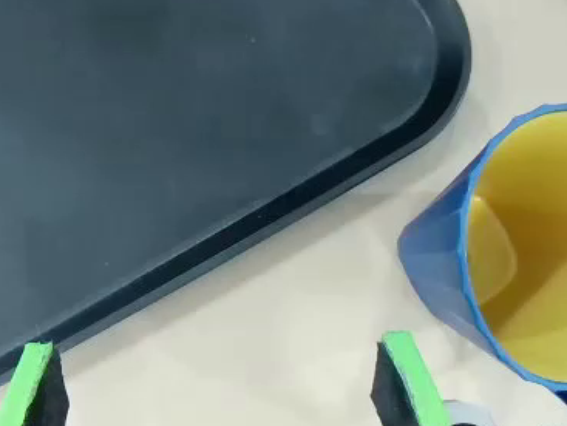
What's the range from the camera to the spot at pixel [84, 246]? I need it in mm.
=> 248 mm
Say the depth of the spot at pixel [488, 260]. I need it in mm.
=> 250 mm
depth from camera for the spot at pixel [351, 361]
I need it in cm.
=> 24.9 cm
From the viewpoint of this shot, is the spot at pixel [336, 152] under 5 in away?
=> no
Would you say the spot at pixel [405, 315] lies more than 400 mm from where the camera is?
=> no
